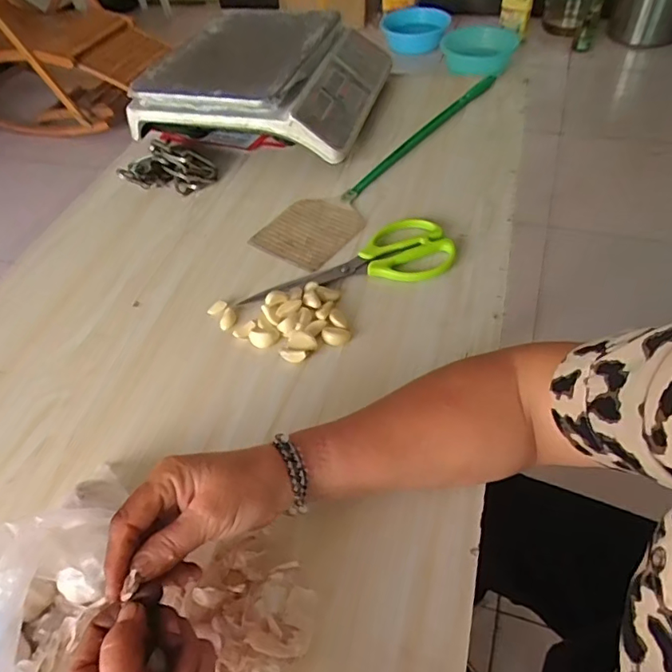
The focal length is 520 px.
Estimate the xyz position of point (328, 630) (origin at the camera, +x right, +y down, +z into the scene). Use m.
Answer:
(-0.005, 0.202, 0.358)

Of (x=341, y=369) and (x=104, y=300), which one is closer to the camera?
(x=341, y=369)

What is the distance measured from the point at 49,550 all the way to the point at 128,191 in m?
0.52

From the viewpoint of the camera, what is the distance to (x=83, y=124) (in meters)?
2.26

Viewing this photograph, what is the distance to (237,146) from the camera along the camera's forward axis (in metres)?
0.81

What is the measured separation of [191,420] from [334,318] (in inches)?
6.80

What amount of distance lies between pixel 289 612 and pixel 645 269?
1.73 meters

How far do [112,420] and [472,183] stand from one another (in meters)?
0.56

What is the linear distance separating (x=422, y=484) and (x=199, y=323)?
0.30m

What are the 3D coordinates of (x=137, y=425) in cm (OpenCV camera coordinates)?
(-18.5, 8.4, 48.7)

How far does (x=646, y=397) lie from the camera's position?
0.30 metres

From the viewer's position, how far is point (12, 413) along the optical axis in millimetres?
510

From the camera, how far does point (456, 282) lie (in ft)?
1.86

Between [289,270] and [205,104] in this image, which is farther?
[205,104]

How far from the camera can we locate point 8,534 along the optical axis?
1.133 feet

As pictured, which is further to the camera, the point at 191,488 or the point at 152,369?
the point at 152,369

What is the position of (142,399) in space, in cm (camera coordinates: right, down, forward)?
(-18.8, 6.2, 50.8)

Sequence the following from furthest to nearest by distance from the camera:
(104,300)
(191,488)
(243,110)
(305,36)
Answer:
(305,36)
(243,110)
(104,300)
(191,488)

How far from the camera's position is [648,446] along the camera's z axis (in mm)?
305

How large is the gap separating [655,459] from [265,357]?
1.117 feet

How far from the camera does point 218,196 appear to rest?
0.73m

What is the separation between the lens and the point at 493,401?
38.8 cm

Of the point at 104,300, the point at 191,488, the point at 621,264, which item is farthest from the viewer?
the point at 621,264
